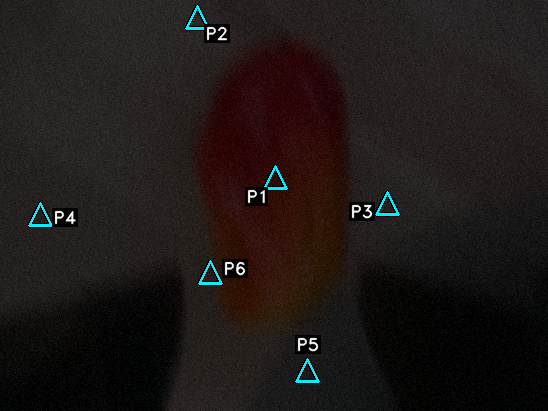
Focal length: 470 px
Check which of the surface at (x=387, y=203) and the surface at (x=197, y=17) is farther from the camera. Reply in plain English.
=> The surface at (x=387, y=203) is the more distant one.
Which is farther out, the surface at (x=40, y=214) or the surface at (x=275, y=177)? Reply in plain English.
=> The surface at (x=40, y=214) is the farther one.
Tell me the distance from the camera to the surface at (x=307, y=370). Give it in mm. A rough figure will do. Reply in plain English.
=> It's 258 millimetres away.
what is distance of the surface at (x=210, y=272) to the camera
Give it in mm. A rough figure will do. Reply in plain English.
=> I'd say 239 millimetres.
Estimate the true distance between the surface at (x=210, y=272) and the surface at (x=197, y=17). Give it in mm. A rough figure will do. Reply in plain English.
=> Just about 123 millimetres.
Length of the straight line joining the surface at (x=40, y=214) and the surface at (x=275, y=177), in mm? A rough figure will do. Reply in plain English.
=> It comes to 130 millimetres.
